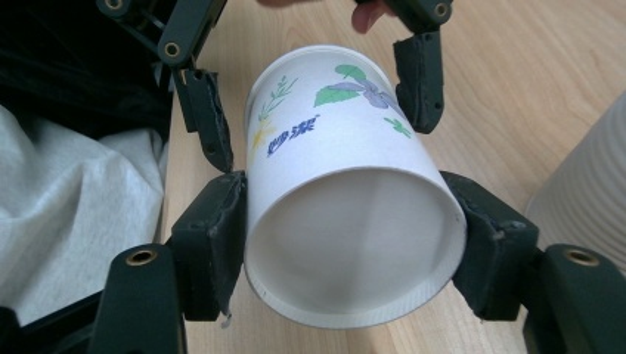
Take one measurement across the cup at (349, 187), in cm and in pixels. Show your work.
True size ≈ 4.5 cm
Opposite edges: (249, 186), (447, 188)
Size in pixels = √((447 − 249)² + (188 − 186)²) = 198 px
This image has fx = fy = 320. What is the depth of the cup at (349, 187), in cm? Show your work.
Depth = focal length × true size ÷ size in pixels = 320 × 4.5 ÷ 198 = 7.3 cm
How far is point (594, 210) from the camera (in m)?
0.13
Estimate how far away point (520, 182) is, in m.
0.20
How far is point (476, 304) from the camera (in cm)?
7.4
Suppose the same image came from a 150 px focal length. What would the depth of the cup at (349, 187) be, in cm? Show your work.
Depth = focal length × true size ÷ size in pixels = 150 × 4.5 ÷ 198 = 3.4 cm
